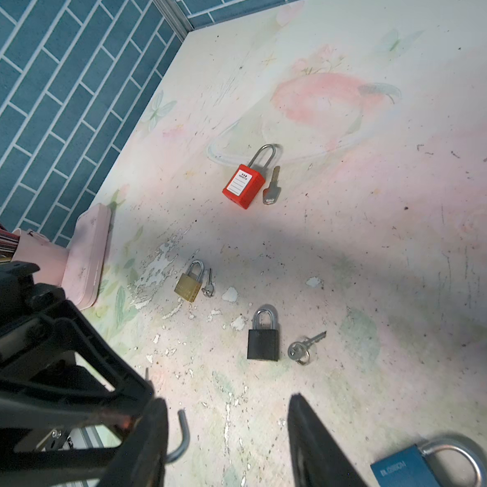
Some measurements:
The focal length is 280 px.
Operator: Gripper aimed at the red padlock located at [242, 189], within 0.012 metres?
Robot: No.
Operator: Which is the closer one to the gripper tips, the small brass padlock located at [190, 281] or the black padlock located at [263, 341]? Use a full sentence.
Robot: Comparing the small brass padlock located at [190, 281] with the black padlock located at [263, 341], the fingertips are nearer to the black padlock.
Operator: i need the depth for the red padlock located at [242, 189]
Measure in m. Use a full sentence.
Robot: The red padlock located at [242, 189] has a depth from the camera of 0.362 metres.
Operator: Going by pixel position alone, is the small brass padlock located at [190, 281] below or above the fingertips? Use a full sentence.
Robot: In the 2D image, the small brass padlock located at [190, 281] is above the fingertips.
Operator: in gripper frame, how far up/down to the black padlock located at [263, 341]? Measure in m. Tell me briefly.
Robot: Shift 0.115 metres down.
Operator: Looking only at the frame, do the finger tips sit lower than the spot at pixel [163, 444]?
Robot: No.
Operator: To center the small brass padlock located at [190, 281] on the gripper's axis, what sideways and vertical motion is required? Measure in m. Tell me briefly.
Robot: You'd move 0.040 metres left and 0.114 metres down.
